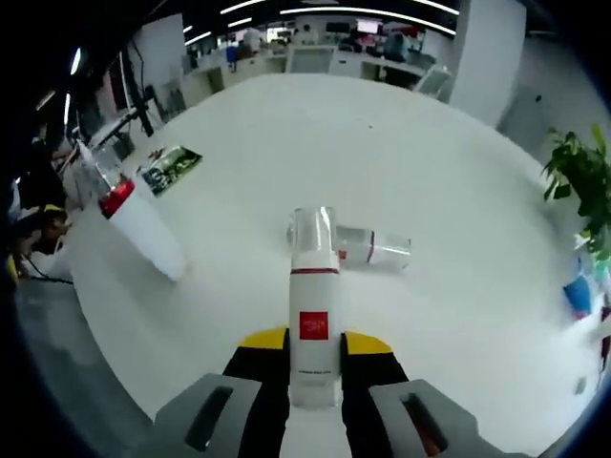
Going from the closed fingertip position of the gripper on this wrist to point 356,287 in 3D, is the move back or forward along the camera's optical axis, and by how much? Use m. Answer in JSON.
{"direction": "forward", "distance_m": 0.066}

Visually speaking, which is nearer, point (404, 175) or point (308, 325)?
point (308, 325)

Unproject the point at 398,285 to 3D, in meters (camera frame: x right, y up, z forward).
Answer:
(0.084, -0.049, 0.194)

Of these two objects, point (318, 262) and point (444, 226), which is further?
point (444, 226)

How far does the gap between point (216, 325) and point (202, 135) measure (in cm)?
43.6

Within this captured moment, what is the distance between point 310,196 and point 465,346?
265 mm

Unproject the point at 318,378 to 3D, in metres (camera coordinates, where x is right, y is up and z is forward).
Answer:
(0.000, -0.073, 0.087)

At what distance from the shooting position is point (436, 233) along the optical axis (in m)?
0.230

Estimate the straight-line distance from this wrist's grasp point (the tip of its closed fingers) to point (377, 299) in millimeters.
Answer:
76

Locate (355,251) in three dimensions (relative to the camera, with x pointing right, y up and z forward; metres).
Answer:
(0.036, -0.012, 0.186)

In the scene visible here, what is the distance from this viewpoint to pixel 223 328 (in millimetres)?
168

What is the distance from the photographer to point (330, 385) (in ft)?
0.283

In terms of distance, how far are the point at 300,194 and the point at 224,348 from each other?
206 mm

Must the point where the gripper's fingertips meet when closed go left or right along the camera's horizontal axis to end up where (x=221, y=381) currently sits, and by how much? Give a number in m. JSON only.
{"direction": "left", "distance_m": 0.046}

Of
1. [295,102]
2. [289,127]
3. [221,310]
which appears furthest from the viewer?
[295,102]

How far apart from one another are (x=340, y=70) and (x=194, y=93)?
2.773m

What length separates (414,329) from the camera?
0.167 m

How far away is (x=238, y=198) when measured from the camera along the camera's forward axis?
0.852ft

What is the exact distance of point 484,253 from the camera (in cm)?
21.3

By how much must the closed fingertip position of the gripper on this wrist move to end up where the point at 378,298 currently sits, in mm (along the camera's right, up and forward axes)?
(49, -4, 59)

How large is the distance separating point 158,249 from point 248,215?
123mm

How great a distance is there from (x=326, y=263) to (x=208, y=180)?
0.910 ft

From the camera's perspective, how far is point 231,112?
0.459 metres

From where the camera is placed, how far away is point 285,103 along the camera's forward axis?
18.36 inches

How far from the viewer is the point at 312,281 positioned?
0.103 m

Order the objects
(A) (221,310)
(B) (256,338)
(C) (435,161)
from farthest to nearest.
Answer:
1. (C) (435,161)
2. (A) (221,310)
3. (B) (256,338)

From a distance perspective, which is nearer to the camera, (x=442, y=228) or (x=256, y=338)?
(x=256, y=338)
